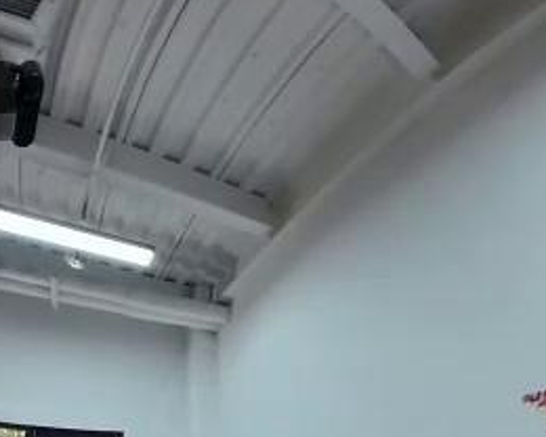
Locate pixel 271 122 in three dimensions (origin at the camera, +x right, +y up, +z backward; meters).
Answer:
(-0.019, 0.671, -2.323)

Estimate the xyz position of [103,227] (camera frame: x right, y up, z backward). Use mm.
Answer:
(-1608, -30, -3051)

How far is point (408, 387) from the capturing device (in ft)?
3.963

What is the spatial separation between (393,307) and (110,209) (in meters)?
2.557

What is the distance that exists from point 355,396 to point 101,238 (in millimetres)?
2024

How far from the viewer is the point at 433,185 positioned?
5.031ft

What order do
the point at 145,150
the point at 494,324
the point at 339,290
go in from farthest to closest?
1. the point at 145,150
2. the point at 339,290
3. the point at 494,324

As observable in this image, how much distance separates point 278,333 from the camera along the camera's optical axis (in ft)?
7.521

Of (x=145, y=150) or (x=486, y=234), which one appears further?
(x=145, y=150)

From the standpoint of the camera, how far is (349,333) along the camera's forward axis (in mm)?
1664

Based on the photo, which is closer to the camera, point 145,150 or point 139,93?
point 139,93

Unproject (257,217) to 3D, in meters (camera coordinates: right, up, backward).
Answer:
(-0.128, 0.011, -2.665)

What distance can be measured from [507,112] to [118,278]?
3539 millimetres

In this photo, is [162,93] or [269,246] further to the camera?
[269,246]

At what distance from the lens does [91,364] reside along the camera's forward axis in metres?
2.929

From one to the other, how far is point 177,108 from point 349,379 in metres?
2.042

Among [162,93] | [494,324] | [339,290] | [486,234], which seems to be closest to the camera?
[494,324]

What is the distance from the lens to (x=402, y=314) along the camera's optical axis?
1.405m

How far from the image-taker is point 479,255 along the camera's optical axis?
116.5cm

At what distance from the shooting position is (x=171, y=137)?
2403 mm

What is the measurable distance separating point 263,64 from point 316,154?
0.758 m

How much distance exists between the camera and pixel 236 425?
2399 mm

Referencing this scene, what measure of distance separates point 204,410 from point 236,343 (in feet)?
2.595
